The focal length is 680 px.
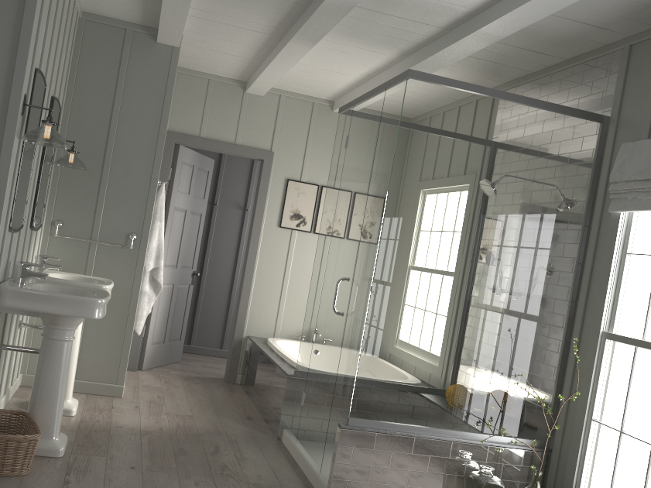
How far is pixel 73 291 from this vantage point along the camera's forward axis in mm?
3892

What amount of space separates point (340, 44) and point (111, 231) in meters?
2.15

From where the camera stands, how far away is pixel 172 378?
19.9 feet

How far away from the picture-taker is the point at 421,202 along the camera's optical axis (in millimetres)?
3699

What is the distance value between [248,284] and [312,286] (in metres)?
1.73

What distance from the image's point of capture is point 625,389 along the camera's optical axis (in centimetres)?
349

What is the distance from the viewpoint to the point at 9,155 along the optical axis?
10.5 ft

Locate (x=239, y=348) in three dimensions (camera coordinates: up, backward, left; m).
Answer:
(-0.98, -6.33, 0.80)

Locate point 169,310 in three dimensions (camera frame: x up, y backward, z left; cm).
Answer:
(-64, -651, 150)

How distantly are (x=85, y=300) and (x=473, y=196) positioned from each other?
214 centimetres

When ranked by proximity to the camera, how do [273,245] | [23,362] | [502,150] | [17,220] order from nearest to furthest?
[17,220] < [502,150] < [23,362] < [273,245]

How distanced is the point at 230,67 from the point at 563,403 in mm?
3818

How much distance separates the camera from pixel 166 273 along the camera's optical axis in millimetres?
6308

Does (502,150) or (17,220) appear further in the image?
(502,150)

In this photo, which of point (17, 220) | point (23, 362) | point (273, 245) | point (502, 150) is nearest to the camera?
point (17, 220)

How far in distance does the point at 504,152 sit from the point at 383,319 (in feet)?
3.72

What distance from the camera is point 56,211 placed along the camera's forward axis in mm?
4917

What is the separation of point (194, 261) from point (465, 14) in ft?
12.9

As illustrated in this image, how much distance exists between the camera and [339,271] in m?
4.21

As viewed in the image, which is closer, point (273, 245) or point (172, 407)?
point (172, 407)

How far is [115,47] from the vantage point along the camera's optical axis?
5.00 meters

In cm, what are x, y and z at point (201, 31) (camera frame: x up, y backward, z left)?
(155, -496, 90)

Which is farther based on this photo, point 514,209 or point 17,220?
point 514,209
